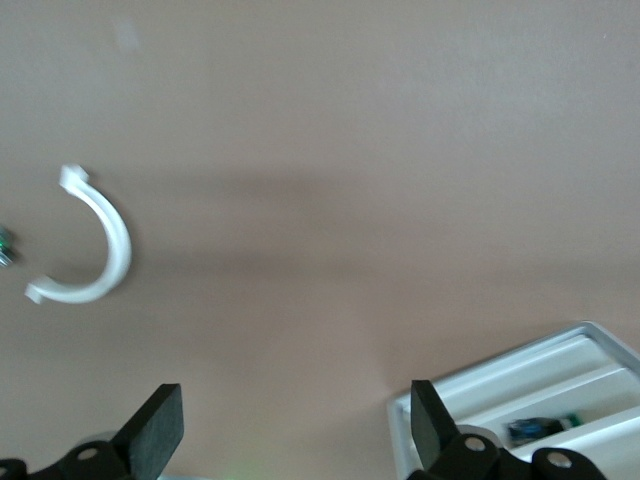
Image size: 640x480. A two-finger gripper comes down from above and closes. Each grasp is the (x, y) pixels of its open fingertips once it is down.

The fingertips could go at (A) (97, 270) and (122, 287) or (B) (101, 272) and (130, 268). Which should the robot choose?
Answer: A

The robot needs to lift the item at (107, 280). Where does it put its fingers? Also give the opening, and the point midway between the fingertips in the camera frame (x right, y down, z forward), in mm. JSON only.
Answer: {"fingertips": [[101, 263], [130, 278]], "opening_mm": 42, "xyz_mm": [-275, 35, 513]}

